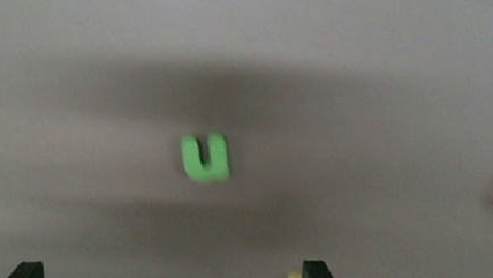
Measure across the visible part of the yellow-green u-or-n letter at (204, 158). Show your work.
Physical size ~ 2.4 cm
Opposite edges: (184, 161), (227, 155)
Apparent size = sqrt((227 - 184)**2 + (161 - 155)**2) = 43 px
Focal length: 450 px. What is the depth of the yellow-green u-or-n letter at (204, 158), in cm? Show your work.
Depth = focal length * physical size / apparent size = 450 * 2.4 / 43 = 25.1 cm
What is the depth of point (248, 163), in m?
0.247
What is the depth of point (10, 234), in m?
0.259
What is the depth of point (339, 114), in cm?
24.0
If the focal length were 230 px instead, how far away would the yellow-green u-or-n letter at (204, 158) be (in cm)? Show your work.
Depth = focal length * physical size / apparent size = 230 * 2.4 / 43 = 12.8 cm
